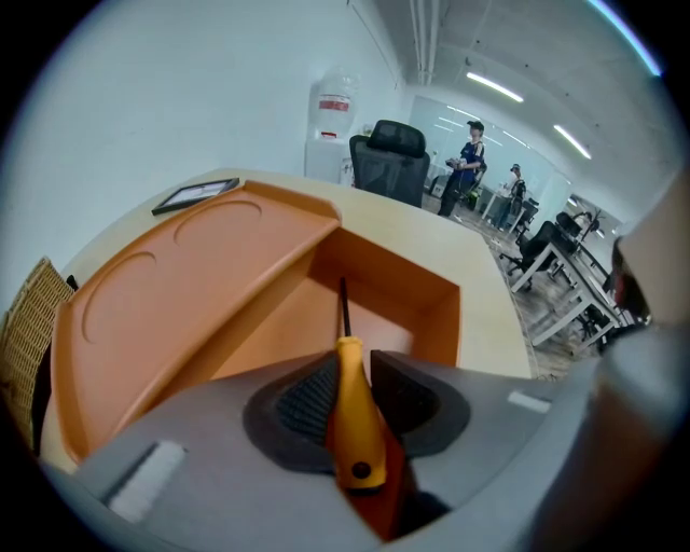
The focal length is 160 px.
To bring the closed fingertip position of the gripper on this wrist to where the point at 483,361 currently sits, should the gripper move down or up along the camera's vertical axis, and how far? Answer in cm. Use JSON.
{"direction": "down", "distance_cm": 3.9}

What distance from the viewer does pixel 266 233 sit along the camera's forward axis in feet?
0.38

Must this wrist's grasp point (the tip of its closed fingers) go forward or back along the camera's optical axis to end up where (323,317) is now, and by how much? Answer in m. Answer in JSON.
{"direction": "forward", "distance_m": 0.031}

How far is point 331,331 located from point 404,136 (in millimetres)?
1071

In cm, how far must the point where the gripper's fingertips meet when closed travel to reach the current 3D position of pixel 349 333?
1.7

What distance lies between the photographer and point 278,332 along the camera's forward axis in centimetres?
12.5

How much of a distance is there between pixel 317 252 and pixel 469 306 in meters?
0.20

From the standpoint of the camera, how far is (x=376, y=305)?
0.15m

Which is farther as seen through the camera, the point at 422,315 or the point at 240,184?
the point at 240,184

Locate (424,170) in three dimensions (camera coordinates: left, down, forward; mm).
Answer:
(-466, -636, 833)

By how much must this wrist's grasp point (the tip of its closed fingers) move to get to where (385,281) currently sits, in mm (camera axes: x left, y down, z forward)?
(-28, -47, 43)

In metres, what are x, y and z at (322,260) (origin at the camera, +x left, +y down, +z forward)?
(0.026, -0.016, 0.167)

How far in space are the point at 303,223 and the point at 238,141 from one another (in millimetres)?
800

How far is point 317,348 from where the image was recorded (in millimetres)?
121

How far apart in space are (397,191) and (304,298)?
968 millimetres

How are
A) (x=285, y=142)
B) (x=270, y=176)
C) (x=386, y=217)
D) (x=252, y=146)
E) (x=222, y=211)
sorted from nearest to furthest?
1. (x=222, y=211)
2. (x=386, y=217)
3. (x=270, y=176)
4. (x=252, y=146)
5. (x=285, y=142)

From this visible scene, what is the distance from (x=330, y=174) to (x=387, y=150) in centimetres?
42.9

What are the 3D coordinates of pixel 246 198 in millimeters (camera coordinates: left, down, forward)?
(108, -82, 149)

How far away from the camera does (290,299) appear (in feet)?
0.48

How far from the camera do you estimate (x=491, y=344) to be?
145mm

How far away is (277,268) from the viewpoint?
3.74 inches

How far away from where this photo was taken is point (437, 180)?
129.09 inches

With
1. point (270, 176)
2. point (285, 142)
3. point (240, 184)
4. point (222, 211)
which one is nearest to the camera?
point (222, 211)

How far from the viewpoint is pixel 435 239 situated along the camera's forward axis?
0.948 feet

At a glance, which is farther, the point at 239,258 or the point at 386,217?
the point at 386,217

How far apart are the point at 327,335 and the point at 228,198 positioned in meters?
0.17

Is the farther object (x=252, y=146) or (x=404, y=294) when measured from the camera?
(x=252, y=146)
